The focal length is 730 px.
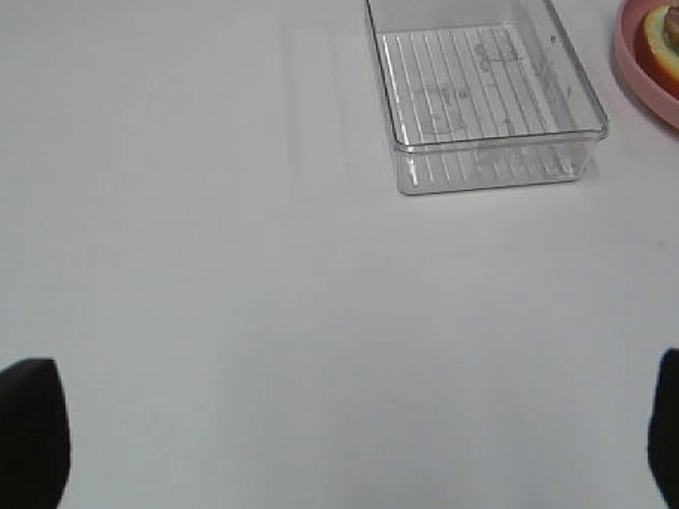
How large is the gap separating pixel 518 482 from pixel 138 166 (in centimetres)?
30.8

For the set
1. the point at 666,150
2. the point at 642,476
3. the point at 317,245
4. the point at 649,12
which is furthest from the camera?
the point at 649,12

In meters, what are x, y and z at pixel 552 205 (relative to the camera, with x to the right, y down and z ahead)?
(0.137, -0.032, 0.470)

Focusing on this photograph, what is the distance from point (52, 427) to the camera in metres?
0.118

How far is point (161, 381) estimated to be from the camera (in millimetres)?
399

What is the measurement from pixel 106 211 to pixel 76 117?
9.6 centimetres

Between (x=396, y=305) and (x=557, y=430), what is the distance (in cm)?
10.9

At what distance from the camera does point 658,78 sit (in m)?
0.517

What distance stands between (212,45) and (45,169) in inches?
6.43

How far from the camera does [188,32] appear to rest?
0.582 meters

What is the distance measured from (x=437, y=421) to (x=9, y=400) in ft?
0.988

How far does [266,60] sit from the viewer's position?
561mm

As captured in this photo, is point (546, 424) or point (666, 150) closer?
point (546, 424)

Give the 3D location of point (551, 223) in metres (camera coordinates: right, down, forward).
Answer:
(0.133, -0.020, 0.460)

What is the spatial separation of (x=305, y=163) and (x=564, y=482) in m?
0.254

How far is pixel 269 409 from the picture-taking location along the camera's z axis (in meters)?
0.388

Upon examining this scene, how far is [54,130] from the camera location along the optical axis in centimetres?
51.6

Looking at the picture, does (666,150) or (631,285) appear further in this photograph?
(666,150)

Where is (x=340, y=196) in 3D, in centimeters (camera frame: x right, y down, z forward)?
(0.1, -3.8, 47.7)

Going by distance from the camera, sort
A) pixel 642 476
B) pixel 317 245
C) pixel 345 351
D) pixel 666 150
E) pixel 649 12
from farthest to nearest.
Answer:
1. pixel 649 12
2. pixel 666 150
3. pixel 317 245
4. pixel 345 351
5. pixel 642 476

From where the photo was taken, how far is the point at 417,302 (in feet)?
1.398

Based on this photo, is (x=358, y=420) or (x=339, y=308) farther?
(x=339, y=308)

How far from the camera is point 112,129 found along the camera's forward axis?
1.694 ft
